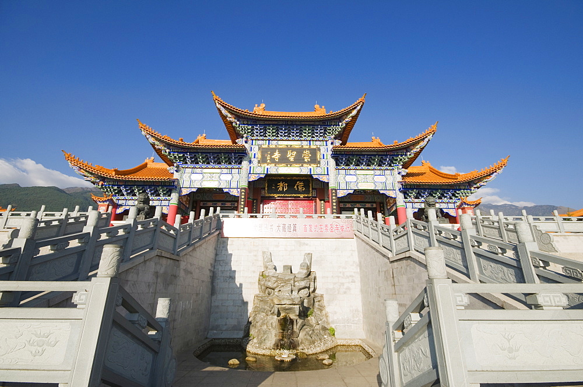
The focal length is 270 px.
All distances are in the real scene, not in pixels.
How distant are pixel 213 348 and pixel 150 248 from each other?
515 centimetres

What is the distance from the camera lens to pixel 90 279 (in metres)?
4.83

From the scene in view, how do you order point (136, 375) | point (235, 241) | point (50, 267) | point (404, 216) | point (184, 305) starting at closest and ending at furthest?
point (136, 375)
point (50, 267)
point (184, 305)
point (235, 241)
point (404, 216)

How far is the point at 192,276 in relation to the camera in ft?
29.6

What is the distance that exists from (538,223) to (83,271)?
14159 mm

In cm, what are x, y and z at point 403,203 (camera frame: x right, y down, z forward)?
(629, 59, 1508)

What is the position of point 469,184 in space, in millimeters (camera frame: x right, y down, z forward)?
(10251, -503, 15492)

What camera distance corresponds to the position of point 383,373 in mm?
3812

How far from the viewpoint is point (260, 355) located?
866cm

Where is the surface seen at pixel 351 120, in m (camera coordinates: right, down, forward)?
(3.78, -4.56, 16.86)

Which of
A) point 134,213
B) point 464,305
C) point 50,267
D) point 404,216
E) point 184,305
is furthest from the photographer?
point 404,216

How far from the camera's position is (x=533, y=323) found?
2.59 meters

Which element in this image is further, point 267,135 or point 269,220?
point 267,135

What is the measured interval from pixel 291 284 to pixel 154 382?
705 cm

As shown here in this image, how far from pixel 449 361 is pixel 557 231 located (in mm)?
11684

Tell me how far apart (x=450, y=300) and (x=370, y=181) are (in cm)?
1334

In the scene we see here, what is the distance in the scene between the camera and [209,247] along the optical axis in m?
10.7

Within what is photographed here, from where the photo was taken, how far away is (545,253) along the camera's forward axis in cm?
381

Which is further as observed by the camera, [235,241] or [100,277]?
[235,241]

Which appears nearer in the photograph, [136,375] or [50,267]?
[136,375]

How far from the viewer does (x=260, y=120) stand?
1584 cm

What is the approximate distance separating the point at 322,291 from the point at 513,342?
8.82 metres

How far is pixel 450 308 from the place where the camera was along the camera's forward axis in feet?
8.49
